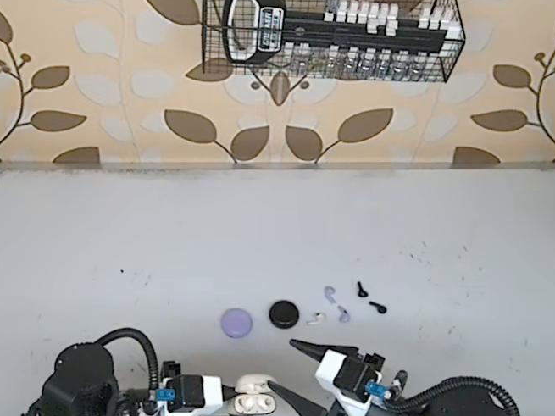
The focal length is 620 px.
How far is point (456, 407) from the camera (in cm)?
56.1
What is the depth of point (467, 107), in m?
1.146
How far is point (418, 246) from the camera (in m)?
1.107
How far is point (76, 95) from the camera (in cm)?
113.1
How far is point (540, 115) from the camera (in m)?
1.172
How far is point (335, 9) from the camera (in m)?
0.826
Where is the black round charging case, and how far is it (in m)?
(284, 314), 1.006 m
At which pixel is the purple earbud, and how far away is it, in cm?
(330, 290), 104.2 cm
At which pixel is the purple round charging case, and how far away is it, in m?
(235, 323), 1.004 m
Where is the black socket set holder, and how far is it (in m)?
(346, 37), 0.844 m
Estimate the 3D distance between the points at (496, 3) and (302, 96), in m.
0.346
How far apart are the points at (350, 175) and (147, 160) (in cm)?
40.5
